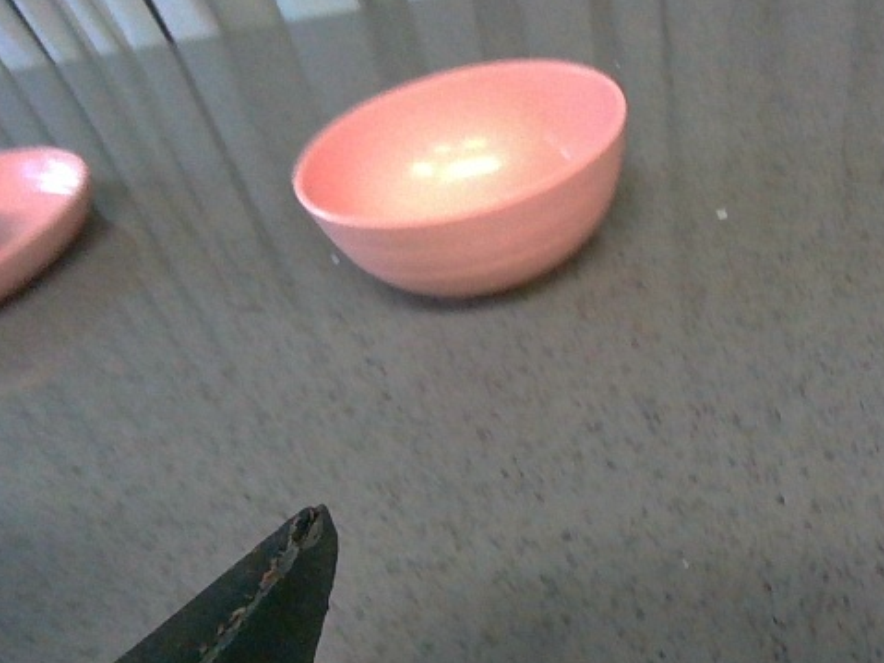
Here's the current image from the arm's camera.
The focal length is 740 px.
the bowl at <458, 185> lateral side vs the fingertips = left
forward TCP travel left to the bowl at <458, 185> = 10.7 in
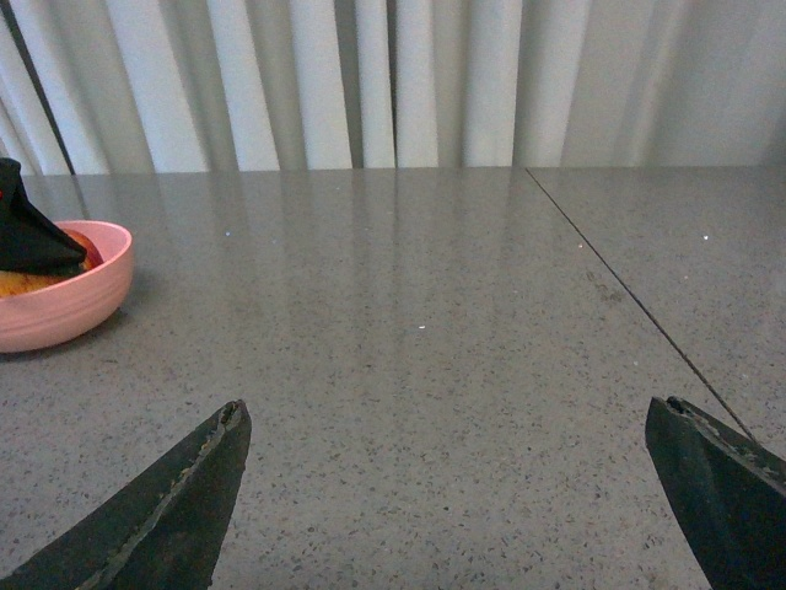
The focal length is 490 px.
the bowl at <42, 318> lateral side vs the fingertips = left
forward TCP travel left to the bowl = 6.6 in
